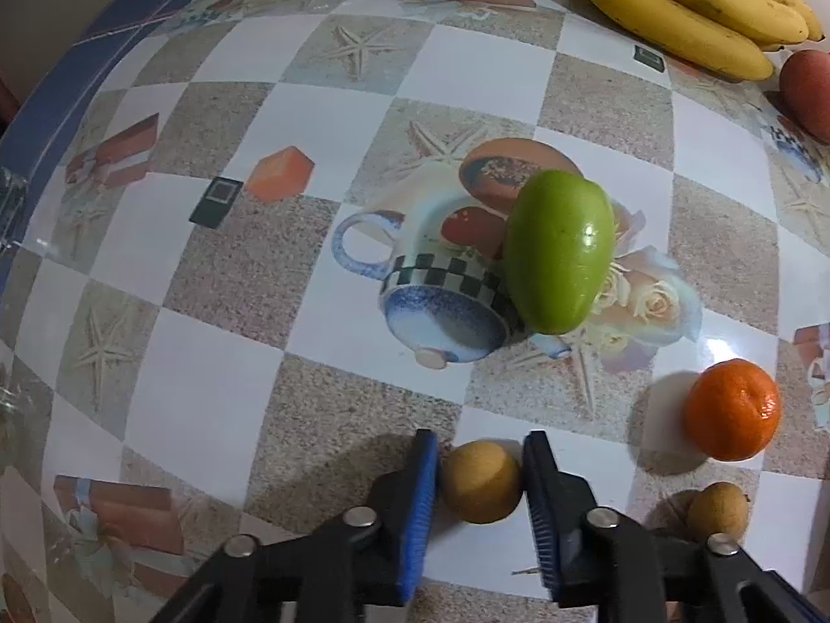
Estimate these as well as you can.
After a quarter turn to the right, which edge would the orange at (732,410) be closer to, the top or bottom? Bottom
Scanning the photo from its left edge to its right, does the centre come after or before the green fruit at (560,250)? Before
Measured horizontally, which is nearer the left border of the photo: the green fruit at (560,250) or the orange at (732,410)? The green fruit
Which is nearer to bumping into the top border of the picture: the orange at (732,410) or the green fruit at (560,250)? The green fruit
